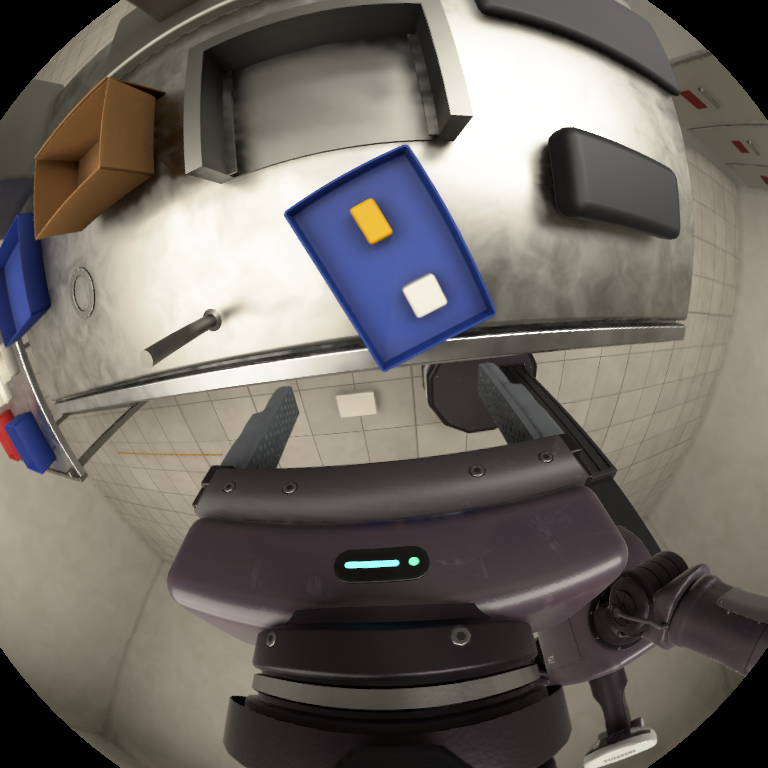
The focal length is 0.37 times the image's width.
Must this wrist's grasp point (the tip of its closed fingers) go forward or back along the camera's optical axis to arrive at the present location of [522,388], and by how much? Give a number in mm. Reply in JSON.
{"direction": "back", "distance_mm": 40}

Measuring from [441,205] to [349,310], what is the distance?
0.471 feet

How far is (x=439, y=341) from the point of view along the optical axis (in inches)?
11.36

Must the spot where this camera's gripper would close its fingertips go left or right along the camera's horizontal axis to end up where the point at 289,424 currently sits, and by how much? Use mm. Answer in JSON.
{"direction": "left", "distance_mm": 54}

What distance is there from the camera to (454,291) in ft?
0.933

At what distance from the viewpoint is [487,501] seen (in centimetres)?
5.9

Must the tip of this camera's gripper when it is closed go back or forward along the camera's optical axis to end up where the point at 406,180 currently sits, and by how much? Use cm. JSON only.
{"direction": "forward", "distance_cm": 6.8}

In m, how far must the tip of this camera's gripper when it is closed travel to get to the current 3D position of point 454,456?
0.093

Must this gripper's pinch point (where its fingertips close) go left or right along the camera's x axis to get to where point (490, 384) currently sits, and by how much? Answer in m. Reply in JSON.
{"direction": "right", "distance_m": 0.054}

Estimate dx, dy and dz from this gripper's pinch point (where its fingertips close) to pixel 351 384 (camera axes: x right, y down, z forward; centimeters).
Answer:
(-16.8, -0.1, 127.1)

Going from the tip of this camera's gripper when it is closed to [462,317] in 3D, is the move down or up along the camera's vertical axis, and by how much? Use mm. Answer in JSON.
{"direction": "up", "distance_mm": 77}

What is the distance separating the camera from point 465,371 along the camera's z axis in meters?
1.121

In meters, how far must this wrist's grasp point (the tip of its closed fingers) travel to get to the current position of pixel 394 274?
0.163

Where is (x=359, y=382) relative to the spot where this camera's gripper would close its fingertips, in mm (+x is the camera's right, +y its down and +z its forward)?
(-126, -11, 1267)

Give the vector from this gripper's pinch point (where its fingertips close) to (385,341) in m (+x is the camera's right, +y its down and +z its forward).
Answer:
(0.001, -0.050, 0.146)

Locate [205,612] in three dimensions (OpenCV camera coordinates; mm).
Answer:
(-40, 51, 39)

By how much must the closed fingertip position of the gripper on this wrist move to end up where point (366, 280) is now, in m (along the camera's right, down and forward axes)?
(-0.019, -0.111, 0.115)

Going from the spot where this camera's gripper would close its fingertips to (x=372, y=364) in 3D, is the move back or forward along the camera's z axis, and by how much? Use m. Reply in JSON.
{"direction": "forward", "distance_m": 0.161}

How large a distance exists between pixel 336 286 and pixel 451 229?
134mm

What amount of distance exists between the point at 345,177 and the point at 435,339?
194mm
